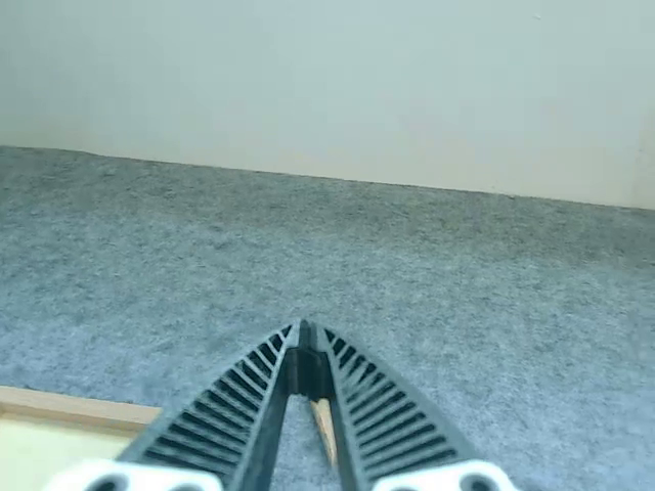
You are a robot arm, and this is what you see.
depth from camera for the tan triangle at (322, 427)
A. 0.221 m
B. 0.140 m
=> A.
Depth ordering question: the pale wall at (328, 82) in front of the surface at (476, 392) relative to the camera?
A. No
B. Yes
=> A.
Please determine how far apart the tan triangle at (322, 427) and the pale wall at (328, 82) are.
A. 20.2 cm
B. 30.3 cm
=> B.
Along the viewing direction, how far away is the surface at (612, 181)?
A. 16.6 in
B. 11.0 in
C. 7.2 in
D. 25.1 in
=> A.
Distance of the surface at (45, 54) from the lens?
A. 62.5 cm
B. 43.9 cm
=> B.
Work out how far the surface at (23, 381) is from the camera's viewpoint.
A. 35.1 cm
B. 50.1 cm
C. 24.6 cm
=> C.
